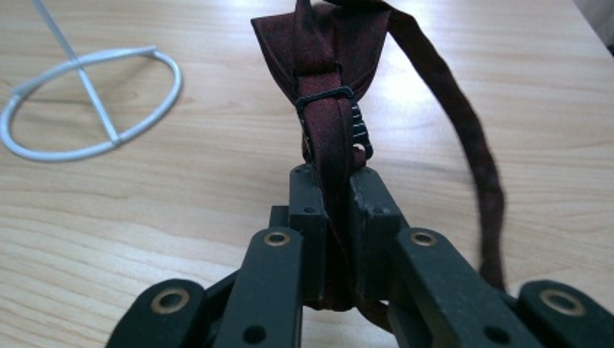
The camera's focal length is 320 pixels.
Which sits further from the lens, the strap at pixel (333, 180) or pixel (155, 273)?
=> Pixel (155, 273)
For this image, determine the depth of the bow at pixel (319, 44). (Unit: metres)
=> 0.092 m
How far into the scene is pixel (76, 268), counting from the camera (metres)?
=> 0.166 m
